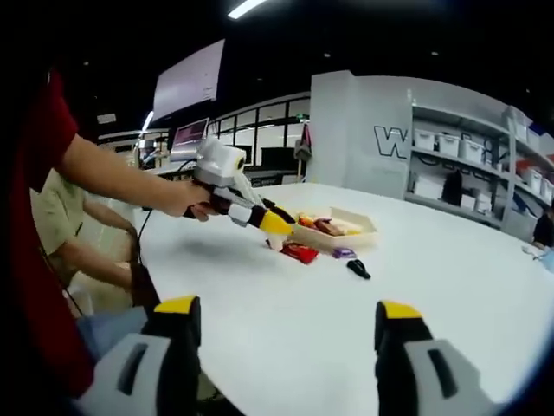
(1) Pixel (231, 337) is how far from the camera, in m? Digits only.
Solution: 0.143
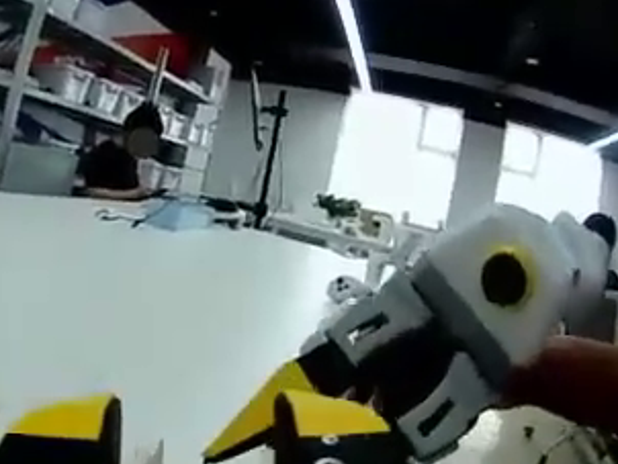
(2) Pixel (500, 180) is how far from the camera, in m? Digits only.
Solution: 5.397
